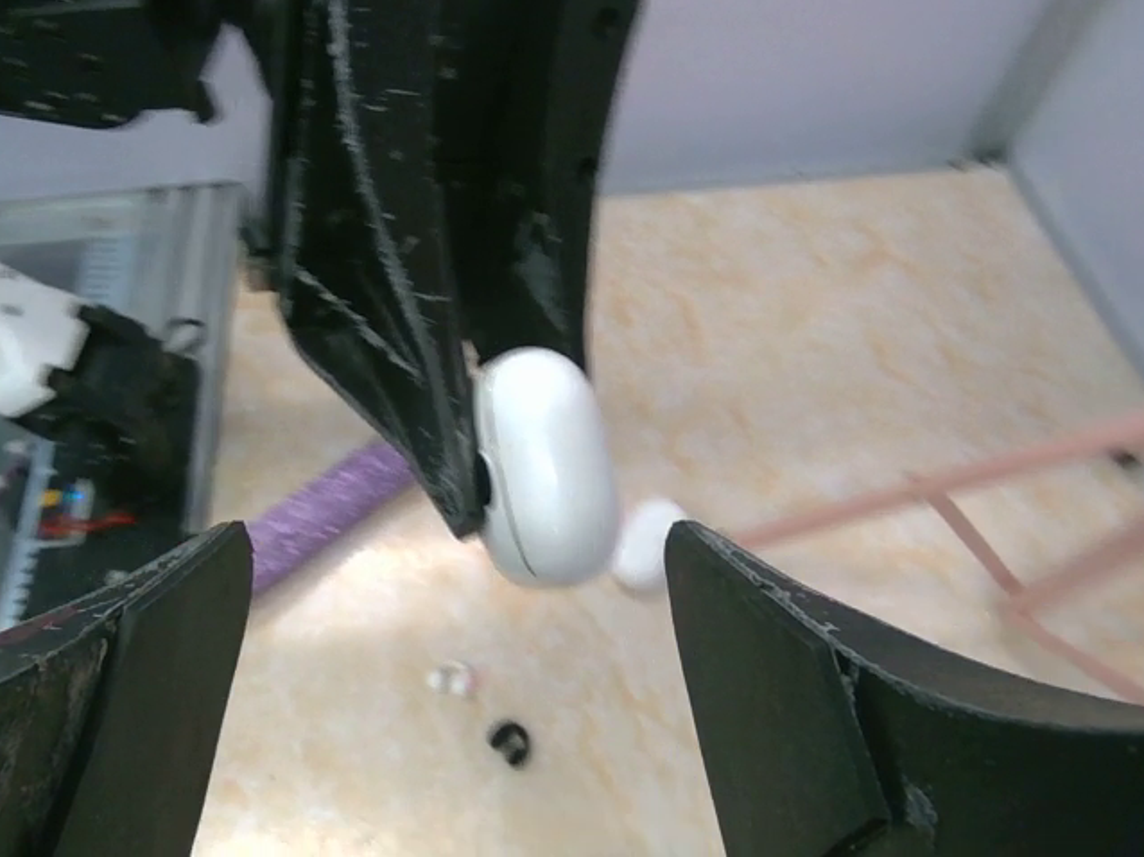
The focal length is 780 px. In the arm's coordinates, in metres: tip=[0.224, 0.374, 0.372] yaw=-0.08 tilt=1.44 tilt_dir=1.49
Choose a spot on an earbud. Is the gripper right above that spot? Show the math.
Earbud: at (544, 454)
Spot straight below the gripper: (466, 800)
Error right in the picture ≈ 0.018 m
Error up in the picture ≈ 0.021 m
Picture right, in the arm's axes = (cos(yaw), sin(yaw)) = (cos(-0.08), sin(-0.08)) = (0.997, -0.080)
Picture up, in the arm's axes = (-sin(yaw), cos(yaw)) = (0.080, 0.997)
Move = error right × picture right + error up × picture up = 0.018 × (0.997, -0.080) + 0.021 × (0.080, 0.997) = (0.020, 0.019) m
Goal = tip + move = (0.224, 0.374) + (0.020, 0.019) = (0.244, 0.393) m
Distance to move = √(0.020² + 0.019²) = 0.028 m
Lined up (within 0.02 m)? 0.028 ≥ 0.02, so no
